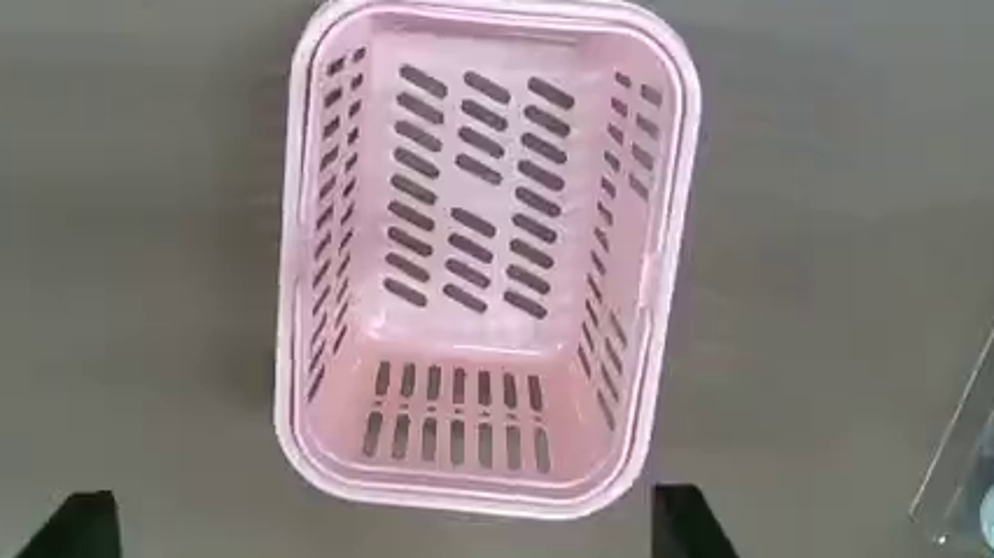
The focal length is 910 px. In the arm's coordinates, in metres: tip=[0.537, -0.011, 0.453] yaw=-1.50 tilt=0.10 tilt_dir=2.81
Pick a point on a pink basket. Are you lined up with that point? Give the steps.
Pink basket: pixel (491, 148)
Where the gripper would land: (460, 117)
Error right in the image ~ 0.020 m
Error up in the image ~ -0.020 m
Image right, in the arm's axes = (cos(yaw), sin(yaw)) = (cos(-1.50), sin(-1.50)) = (0.071, -0.997)
Image up, in the arm's axes = (-sin(yaw), cos(yaw)) = (0.997, 0.071)
Move = error right * image right + error up * image up = 0.020 * (0.071, -0.997) + (-0.020) * (0.997, 0.071) = (-0.019, -0.021) m
New position = tip + move = (0.537, -0.011) + (-0.019, -0.021) = (0.518, -0.032) m
Distance to move = sqrt((-0.019)**2 + (-0.021)**2) = 0.028 m
Lined up (within 0.02 m)? 0.028 >= 0.02, so no
